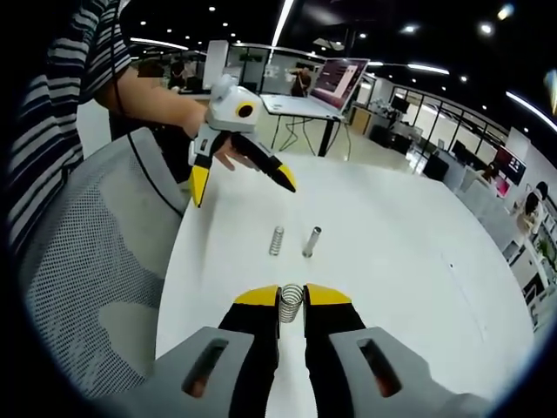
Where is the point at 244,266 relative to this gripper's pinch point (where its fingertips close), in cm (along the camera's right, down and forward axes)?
(-6.5, 2.4, 12.8)

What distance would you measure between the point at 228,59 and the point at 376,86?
4.837 meters

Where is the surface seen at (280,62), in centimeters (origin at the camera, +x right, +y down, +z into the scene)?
(-16.0, -439.9, 436.7)

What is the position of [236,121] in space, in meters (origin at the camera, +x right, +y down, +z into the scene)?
(-0.073, -0.125, 0.243)

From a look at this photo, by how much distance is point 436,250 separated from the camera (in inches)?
13.67

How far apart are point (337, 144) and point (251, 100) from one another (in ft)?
11.845

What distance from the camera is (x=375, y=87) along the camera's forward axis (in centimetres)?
462.1

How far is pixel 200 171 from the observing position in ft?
0.664

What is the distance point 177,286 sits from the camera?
202mm

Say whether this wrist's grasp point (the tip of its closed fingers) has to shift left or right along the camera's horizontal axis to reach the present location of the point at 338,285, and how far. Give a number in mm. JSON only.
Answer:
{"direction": "right", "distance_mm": 74}

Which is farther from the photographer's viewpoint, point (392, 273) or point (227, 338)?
point (392, 273)

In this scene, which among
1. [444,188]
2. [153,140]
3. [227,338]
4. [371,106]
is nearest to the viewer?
[227,338]

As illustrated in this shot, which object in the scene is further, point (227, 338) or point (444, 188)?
point (444, 188)

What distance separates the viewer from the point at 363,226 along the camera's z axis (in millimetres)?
372

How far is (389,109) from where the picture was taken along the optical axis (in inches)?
156.40

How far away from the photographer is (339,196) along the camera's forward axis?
45.3 centimetres

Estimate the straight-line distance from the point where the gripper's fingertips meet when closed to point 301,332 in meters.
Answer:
0.112

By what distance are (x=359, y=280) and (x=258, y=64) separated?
6141mm

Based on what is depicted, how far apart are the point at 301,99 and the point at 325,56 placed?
564.4 cm

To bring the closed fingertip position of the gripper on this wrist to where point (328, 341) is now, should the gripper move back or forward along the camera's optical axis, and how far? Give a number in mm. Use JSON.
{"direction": "back", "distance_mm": 73}

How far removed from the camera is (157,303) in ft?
0.643

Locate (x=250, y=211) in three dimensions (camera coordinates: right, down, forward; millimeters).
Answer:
(-69, 9, 352)

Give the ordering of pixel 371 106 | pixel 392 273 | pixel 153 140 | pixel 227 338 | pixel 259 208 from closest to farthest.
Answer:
pixel 227 338 < pixel 153 140 < pixel 392 273 < pixel 259 208 < pixel 371 106

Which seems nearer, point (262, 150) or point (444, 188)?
point (262, 150)

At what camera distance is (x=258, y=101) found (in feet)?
0.780

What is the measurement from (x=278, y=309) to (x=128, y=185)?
0.271m

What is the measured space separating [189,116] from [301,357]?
15.05 inches
